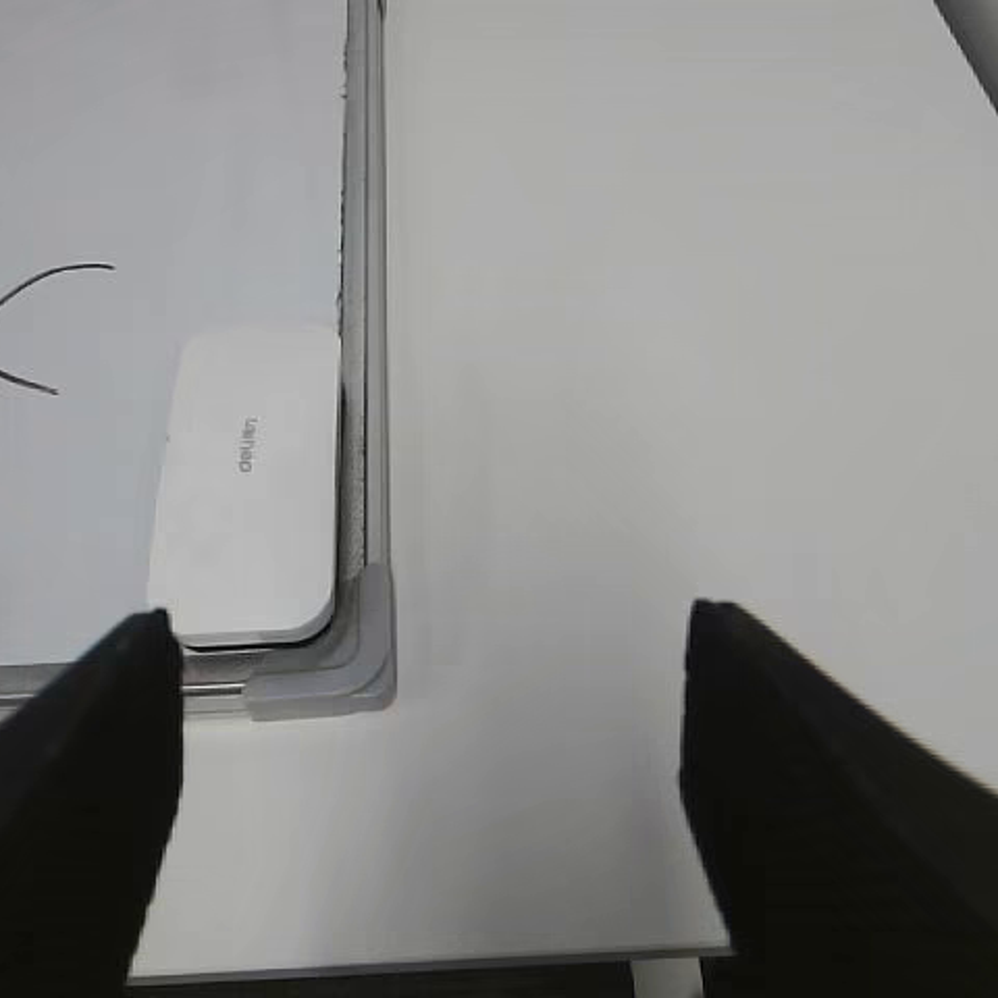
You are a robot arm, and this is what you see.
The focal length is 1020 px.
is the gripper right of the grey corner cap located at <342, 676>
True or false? True.
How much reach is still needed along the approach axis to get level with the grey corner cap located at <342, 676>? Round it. 17 centimeters.
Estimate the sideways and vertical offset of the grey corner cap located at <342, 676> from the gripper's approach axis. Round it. Left 2 centimeters, then down 12 centimeters.
